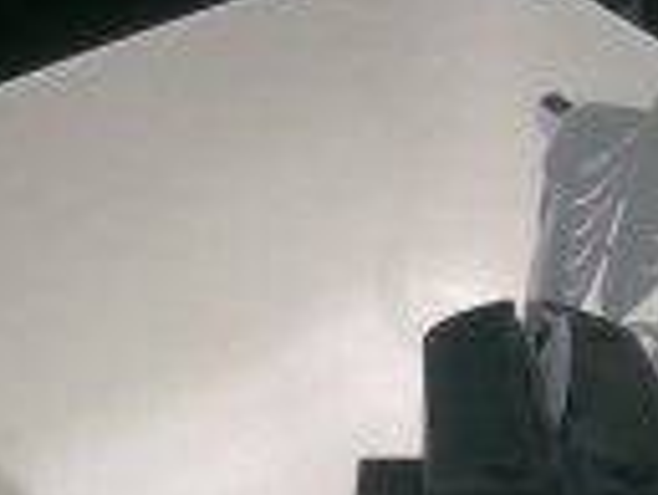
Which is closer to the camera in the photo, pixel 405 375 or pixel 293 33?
pixel 293 33

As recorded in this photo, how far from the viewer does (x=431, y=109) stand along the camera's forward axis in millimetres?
404

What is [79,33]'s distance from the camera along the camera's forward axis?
4.432 feet

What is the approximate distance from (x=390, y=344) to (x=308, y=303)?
0.04 m

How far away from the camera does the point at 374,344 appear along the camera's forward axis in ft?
1.43

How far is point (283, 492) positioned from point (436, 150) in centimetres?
13.7

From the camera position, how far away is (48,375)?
38.2 cm

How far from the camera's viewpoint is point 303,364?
0.43m

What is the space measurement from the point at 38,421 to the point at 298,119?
138 mm

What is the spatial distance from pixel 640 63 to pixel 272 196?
0.14 metres

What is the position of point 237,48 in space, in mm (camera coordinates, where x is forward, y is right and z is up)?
(358, -28, 62)

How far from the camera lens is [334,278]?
43.2 cm

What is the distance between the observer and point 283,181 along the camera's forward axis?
396mm

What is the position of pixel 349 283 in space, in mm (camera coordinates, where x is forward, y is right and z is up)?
(436, 9, -15)

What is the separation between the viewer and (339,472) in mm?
392

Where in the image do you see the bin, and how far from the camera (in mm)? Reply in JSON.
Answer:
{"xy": [99, 344], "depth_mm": 388}
